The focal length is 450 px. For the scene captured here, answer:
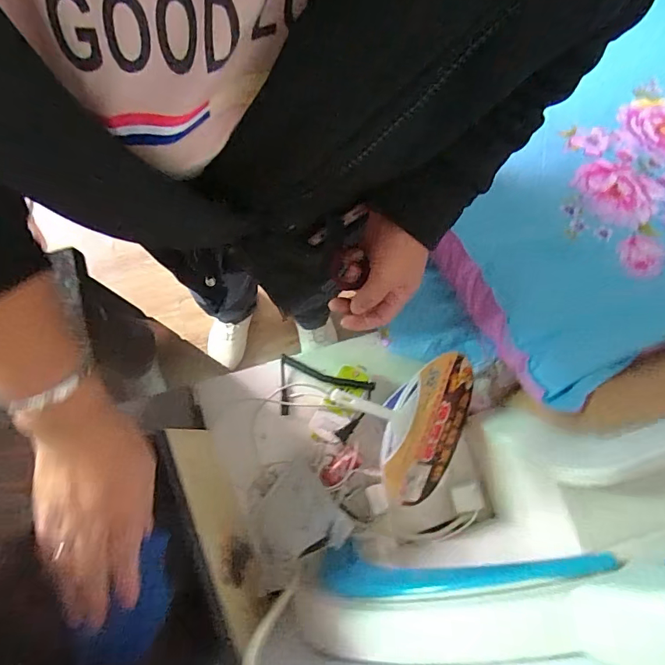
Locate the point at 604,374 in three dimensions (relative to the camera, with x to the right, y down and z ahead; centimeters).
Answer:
(34.1, 5.2, 56.9)

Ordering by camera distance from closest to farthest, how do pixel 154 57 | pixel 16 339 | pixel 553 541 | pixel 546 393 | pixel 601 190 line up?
pixel 154 57 < pixel 16 339 < pixel 553 541 < pixel 546 393 < pixel 601 190

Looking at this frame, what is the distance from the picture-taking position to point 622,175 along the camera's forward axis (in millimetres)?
634

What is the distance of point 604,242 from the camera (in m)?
0.612

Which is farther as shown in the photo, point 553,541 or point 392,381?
point 392,381

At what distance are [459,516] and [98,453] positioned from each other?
0.523 m

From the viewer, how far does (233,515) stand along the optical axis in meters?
0.677

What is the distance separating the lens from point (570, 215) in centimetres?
62.7

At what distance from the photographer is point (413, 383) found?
1.973ft

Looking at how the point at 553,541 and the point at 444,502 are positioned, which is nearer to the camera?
the point at 553,541

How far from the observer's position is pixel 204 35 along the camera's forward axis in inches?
7.09

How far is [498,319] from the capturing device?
2.083 ft

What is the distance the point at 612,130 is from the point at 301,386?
60.0 cm

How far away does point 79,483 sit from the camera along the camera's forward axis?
0.343 meters

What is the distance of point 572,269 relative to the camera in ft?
2.003

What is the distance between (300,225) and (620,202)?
46.5cm

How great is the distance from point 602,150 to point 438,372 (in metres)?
0.402

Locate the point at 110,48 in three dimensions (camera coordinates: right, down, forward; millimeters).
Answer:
(-88, -112, 180)

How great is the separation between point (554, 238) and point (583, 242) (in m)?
0.037

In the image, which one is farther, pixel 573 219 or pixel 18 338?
pixel 573 219

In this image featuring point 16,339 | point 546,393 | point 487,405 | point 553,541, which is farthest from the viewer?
point 487,405

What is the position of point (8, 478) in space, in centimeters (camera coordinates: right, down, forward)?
(-29.3, 13.2, 41.0)

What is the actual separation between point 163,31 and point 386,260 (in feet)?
0.845
